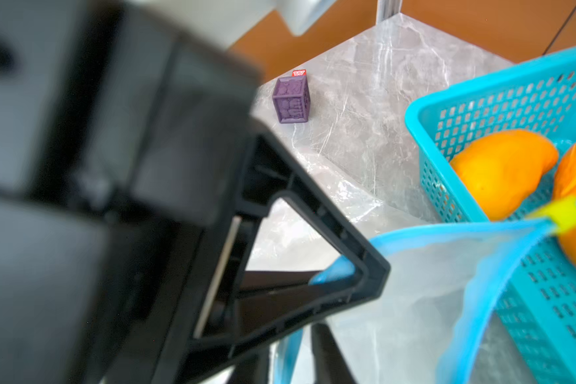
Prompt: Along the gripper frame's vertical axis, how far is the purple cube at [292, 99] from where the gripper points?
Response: 5.2 centimetres up

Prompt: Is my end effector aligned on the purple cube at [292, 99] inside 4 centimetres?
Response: no

